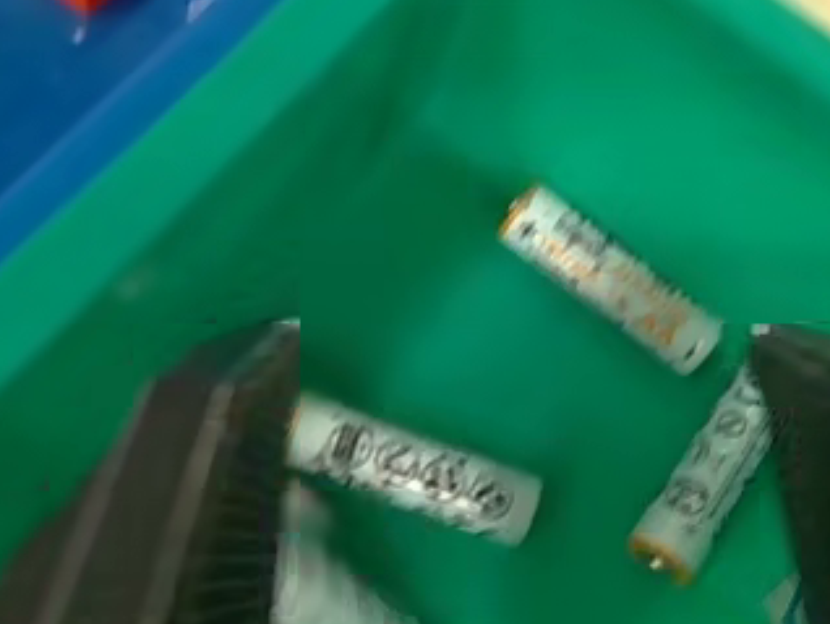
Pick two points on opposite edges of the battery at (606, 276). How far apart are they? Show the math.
True span ≈ 5.2 cm
Opposite edges: (511, 206), (709, 351)
Apparent span = √((709 - 511)² + (351 - 206)²) = 245 px
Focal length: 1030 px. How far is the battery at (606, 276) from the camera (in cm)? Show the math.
Distance = focal length × true span / apparent span = 1030 × 5.2 / 245 = 21.9 cm
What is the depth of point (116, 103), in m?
0.15
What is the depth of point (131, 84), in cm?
15.4
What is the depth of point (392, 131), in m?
0.21
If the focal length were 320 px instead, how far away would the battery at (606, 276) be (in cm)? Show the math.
Distance = focal length × true span / apparent span = 320 × 5.2 / 245 = 6.8 cm
